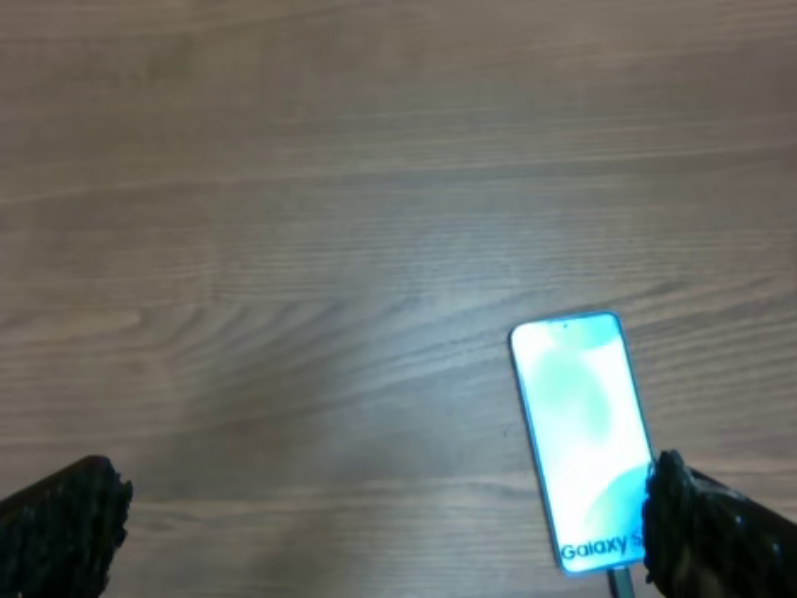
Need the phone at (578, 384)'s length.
160 millimetres, roughly.
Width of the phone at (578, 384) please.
roughly 75 millimetres
